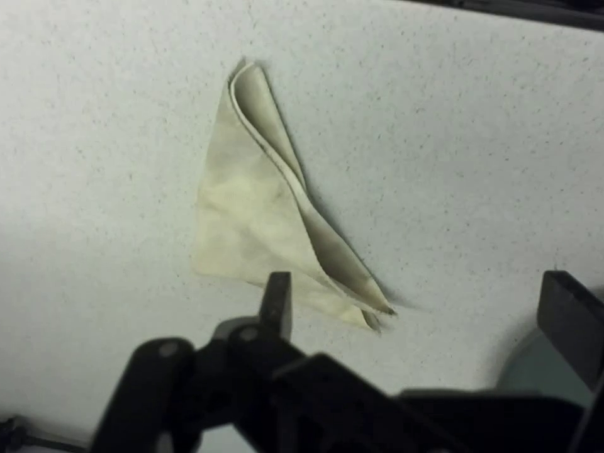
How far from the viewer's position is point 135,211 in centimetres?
45.3

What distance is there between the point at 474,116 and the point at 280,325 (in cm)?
27.7

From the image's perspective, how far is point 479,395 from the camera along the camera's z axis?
0.094m

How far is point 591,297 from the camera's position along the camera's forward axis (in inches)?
5.14

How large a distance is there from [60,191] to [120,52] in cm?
16.0

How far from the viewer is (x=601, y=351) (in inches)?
4.78

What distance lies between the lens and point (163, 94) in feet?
1.274

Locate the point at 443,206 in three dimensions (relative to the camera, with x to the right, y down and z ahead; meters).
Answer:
(0.119, -0.017, 0.381)

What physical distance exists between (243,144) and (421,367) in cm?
28.7

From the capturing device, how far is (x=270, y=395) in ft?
0.327

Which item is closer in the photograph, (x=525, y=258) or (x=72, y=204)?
(x=525, y=258)

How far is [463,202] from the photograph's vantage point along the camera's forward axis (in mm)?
376

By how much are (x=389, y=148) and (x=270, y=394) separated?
0.297 meters

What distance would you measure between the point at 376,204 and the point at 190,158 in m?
0.168

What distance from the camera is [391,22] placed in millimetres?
324

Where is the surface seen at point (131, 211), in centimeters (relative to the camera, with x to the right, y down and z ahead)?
(-16.4, -1.5, 45.4)

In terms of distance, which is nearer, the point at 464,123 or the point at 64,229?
the point at 464,123

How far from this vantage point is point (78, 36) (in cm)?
38.0

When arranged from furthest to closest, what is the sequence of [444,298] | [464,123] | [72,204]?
[72,204], [444,298], [464,123]

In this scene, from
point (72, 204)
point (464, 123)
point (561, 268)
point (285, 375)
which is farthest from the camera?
point (72, 204)

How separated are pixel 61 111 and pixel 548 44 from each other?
395 millimetres

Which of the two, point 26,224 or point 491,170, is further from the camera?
point 26,224

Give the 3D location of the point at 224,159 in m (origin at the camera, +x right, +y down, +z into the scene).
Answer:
(-0.066, -0.057, 0.395)
